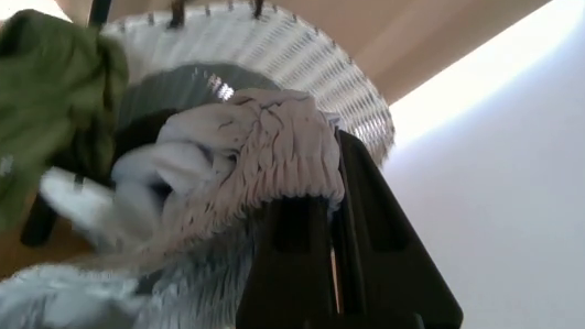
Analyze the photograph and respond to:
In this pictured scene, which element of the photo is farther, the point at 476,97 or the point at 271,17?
the point at 476,97

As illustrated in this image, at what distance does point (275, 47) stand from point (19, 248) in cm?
52.3

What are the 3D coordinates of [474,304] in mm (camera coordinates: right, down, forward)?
(353, 270, 677)

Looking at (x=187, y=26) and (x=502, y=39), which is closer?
(x=187, y=26)

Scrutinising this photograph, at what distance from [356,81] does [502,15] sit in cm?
35.7

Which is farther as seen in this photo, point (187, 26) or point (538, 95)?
point (538, 95)

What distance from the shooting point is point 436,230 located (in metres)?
0.77

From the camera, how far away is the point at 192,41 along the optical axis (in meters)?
0.46

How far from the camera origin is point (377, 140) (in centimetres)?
59.8

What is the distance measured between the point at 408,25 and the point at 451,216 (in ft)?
1.37

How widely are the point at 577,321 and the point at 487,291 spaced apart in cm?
14.1

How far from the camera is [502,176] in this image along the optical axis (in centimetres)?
67.2

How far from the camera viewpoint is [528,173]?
25.03 inches

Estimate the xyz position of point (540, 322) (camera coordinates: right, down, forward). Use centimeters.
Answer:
(41.8, 26.7, 58.5)

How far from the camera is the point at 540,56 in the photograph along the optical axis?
2.139ft

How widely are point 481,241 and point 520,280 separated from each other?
9.2cm

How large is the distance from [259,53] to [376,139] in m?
0.24

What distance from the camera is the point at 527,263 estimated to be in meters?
0.61

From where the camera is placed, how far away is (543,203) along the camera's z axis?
60.8 centimetres

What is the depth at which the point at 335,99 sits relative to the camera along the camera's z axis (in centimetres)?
60.8

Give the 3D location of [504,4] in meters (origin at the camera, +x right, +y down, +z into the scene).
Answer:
(0.410, -0.309, 0.659)
